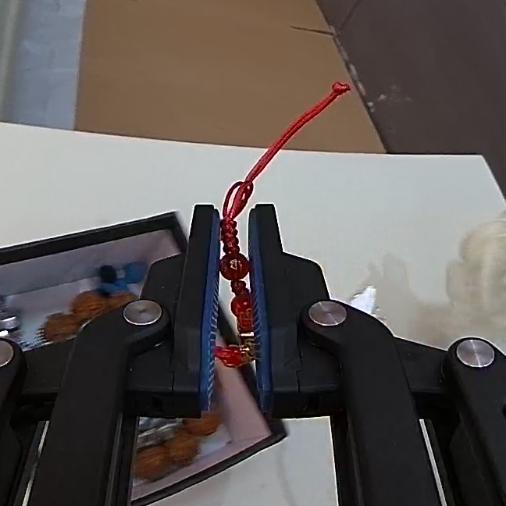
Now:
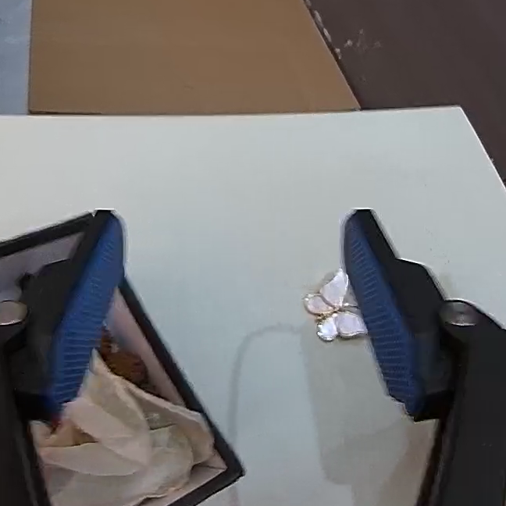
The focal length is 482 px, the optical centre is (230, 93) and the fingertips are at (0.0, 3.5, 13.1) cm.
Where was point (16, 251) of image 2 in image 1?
[99, 242]
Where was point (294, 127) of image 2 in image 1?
[329, 163]
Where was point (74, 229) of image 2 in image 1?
[154, 226]
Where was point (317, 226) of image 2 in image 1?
[341, 250]
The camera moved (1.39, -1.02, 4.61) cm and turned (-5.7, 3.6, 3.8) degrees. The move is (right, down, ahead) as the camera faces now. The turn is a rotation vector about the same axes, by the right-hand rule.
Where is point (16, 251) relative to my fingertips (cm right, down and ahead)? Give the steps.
Same point in image 1: (99, 242)
Lens distortion: too large to triangulate
Estimated depth ≈ 16.1 cm
Right of the camera ≈ -8.0 cm
Down from the camera ≈ 5.9 cm
From the fingertips = (right, down, depth) - fingertips = (-8.0, 5.9, 16.1) - (0.0, 3.5, 13.1) = (-8.0, 2.4, 3.0) cm
Would the fingertips close on that exact spot? no
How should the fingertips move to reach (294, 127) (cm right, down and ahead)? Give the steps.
Same point in image 1: (329, 163)
Lens distortion: small
With the camera's turn undone = (329, 163) rotated by (5.7, -3.6, -3.8) degrees = (300, 109)
Parallax in y = 109 - 127 = -18 px
Pixels from centre = 109 - 93 = 16 px
Depth = (focal length * move down - pixels from centre * move ahead) / parallax = (482 * (-1.02) - 16 * 4.61) / (-18) = (-491.64 - 73.76) / (-18) = -565.4 / (-18) = 31.4 cm
Right of the camera = (x - centre x) * depth / focal length = (294 - 230) * 31.4 / 482 = 4.2 cm
Down from the camera = (y - centre y) * depth / focal length = (127 - 93) * 31.4 / 482 = 2.2 cm
From the fingertips = (right, down, depth) - fingertips = (4.2, 2.2, 31.4) - (0.0, 3.5, 13.1) = (4.2, -1.3, 18.3) cm
Would the fingertips close on that exact spot? no
